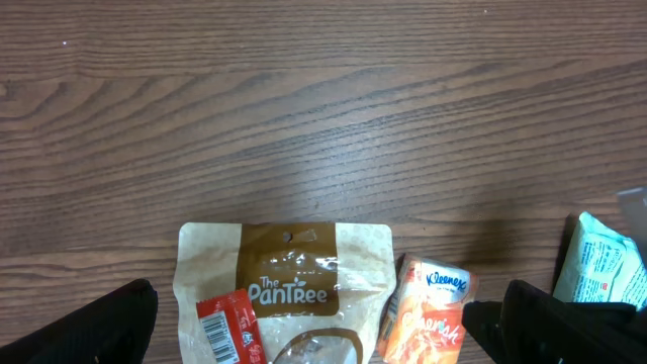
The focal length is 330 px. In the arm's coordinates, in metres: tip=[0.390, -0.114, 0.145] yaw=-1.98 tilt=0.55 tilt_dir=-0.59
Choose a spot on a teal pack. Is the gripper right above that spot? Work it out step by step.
Teal pack: at (607, 268)
Where the gripper would land: (302, 246)
Gap right in the image ~ 0.227 m
Gap up in the image ~ -0.016 m
Image right, in the arm's axes = (cos(yaw), sin(yaw)) = (cos(-1.98), sin(-1.98)) = (-0.398, -0.917)
Image up, in the arm's axes = (-sin(yaw), cos(yaw)) = (0.917, -0.398)
Move = gap right * image right + gap up * image up = 0.227 * (-0.398, -0.917) + (-0.016) * (0.917, -0.398) = (-0.105, -0.202) m
Target = tip + move = (0.390, -0.114) + (-0.105, -0.202) = (0.285, -0.316) m
Distance to move = sqrt((-0.105)**2 + (-0.202)**2) = 0.228 m
Lined up (within 0.02 m)? 0.228 >= 0.02, so no
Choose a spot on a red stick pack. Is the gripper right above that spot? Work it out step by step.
Red stick pack: at (232, 326)
Where the gripper would land: (302, 246)
Gap right in the image ~ -0.044 m
Gap up in the image ~ -0.047 m
Image right, in the arm's axes = (cos(yaw), sin(yaw)) = (cos(-1.98), sin(-1.98)) = (-0.398, -0.917)
Image up, in the arm's axes = (-sin(yaw), cos(yaw)) = (0.917, -0.398)
Move = gap right * image right + gap up * image up = -0.044 * (-0.398, -0.917) + (-0.047) * (0.917, -0.398) = (-0.026, 0.059) m
Target = tip + move = (0.390, -0.114) + (-0.026, 0.059) = (0.364, -0.055) m
Distance to move = sqrt((-0.026)**2 + 0.059**2) = 0.064 m
Lined up (within 0.02 m)? 0.064 >= 0.02, so no
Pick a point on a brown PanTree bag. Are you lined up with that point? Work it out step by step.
Brown PanTree bag: at (286, 278)
Where the gripper would land: (302, 246)
Gap right in the image ~ -0.011 m
Gap up in the image ~ -0.021 m
Image right, in the arm's axes = (cos(yaw), sin(yaw)) = (cos(-1.98), sin(-1.98)) = (-0.398, -0.917)
Image up, in the arm's axes = (-sin(yaw), cos(yaw)) = (0.917, -0.398)
Move = gap right * image right + gap up * image up = -0.011 * (-0.398, -0.917) + (-0.021) * (0.917, -0.398) = (-0.015, 0.018) m
Target = tip + move = (0.390, -0.114) + (-0.015, 0.018) = (0.375, -0.096) m
Distance to move = sqrt((-0.015)**2 + 0.018**2) = 0.023 m
Lined up (within 0.02 m)? 0.023 >= 0.02, so no
